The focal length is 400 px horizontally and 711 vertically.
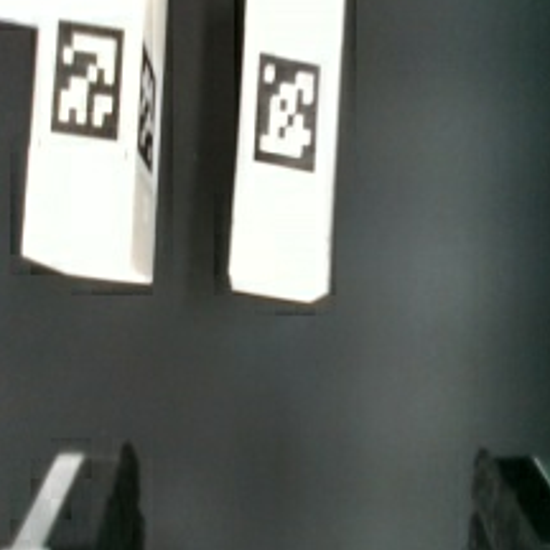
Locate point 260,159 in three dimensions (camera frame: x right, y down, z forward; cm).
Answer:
(-0.4, -1.9, 11.9)

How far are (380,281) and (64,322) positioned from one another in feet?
0.382

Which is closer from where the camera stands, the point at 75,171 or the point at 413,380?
the point at 75,171

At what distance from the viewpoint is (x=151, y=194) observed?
0.138 meters

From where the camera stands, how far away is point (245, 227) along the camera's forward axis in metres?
0.118

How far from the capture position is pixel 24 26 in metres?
0.147

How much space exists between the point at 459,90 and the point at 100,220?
0.137 m

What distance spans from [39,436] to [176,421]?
0.047 meters

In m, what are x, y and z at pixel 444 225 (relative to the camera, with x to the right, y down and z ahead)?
(0.067, -0.011, 0.159)

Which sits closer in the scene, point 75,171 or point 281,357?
point 75,171

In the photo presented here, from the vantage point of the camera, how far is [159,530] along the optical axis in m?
0.144

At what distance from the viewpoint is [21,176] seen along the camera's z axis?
0.145 metres

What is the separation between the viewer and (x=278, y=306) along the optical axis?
15.2 cm

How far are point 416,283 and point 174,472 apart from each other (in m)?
0.099

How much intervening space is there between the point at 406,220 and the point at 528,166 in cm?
5.3

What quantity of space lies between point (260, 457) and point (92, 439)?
0.195 ft

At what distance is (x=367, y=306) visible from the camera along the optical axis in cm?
15.5

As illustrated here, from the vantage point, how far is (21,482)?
14.1 cm

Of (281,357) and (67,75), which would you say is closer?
(67,75)

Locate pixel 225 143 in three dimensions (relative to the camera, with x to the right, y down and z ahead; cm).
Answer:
(-1.9, -2.8, 15.2)

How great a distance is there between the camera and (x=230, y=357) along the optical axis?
0.149 meters
